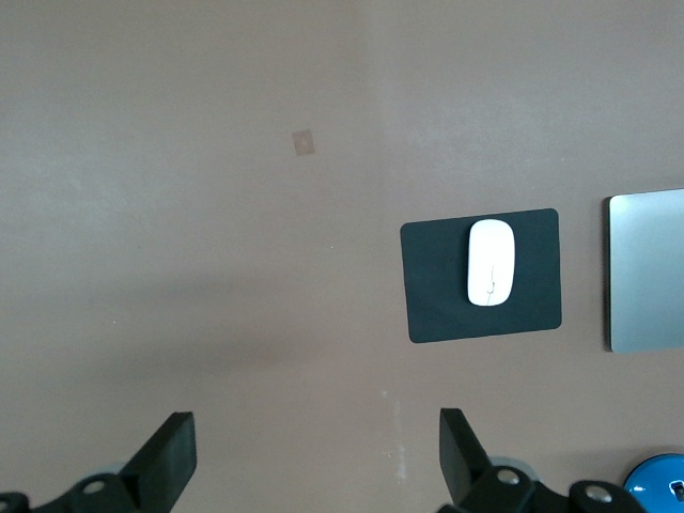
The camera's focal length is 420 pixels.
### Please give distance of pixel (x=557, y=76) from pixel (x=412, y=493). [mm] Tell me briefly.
Straight-line distance, pixel (x=557, y=76) to pixel (x=412, y=493): 594 mm.

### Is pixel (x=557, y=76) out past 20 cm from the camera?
Yep

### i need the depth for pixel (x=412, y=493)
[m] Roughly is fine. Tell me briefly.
Along the camera's viewing axis, pixel (x=412, y=493) is 0.59 m out.

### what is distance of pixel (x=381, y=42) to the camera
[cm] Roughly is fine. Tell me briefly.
The range from the camera to pixel (x=381, y=42) is 51 cm.

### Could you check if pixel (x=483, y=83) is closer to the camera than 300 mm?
Nope

